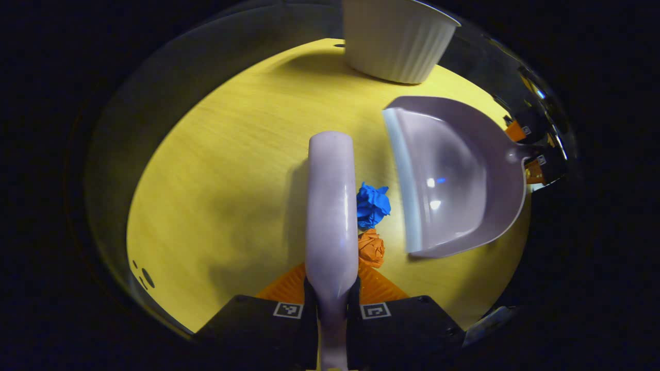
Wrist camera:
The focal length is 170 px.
The estimated depth of the broom seen at (x=331, y=206) from the camera is 11.5 centimetres.
The camera is separated from the spot at pixel (x=355, y=159) by 17.6 centimetres.
The distance from the bare yellow wood-grain desktop seen at (x=232, y=170) to the broom seen at (x=331, y=206) is 13.8 centimetres.
